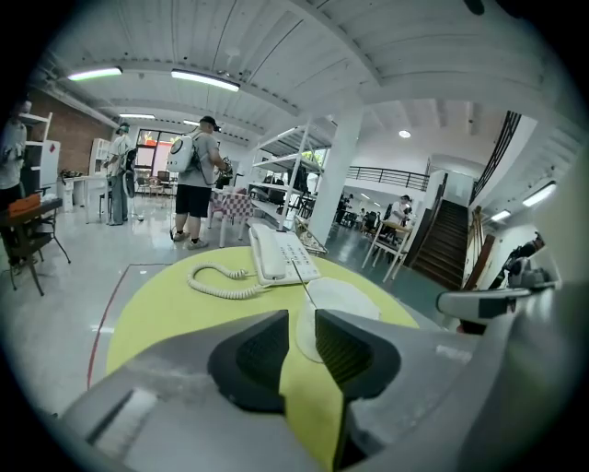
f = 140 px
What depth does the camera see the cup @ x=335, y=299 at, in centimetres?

Approx. 18.6 cm.

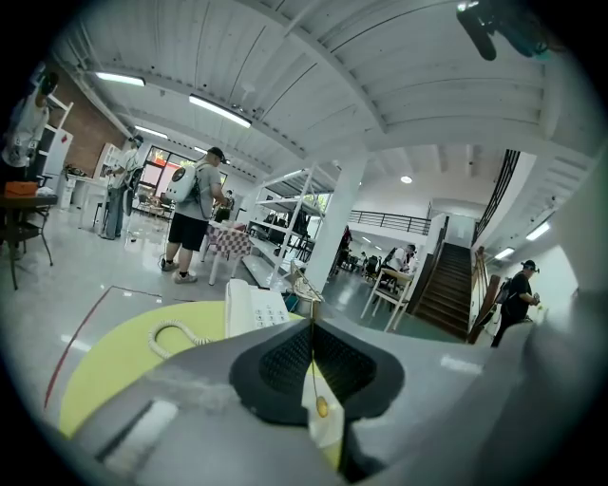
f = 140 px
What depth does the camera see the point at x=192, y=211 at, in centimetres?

Approx. 128.0 cm.

